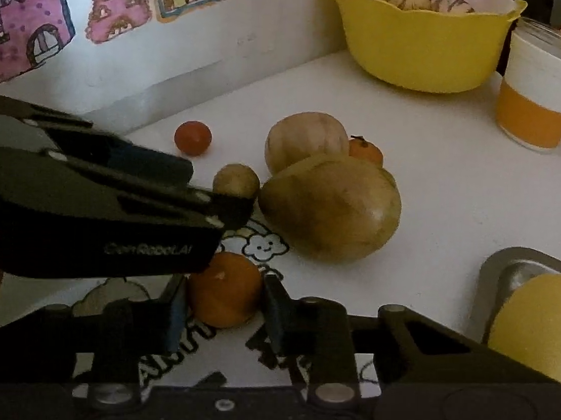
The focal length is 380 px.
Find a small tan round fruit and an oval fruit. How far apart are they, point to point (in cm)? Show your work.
Small tan round fruit: at (235, 179), depth ~ 20.2 cm
Oval fruit: at (337, 206), depth ~ 15.6 cm
Gap in the image plane ~ 4.4 cm
Depth gap = 20.2 - 15.6 = 4.6 cm
Distance = sqrt(gap in the image plane**2 + depth gap**2) = sqrt(4.4**2 + 4.6**2) = 6.4 cm
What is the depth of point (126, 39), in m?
0.234
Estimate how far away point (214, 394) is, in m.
0.056
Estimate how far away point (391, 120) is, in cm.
29.1
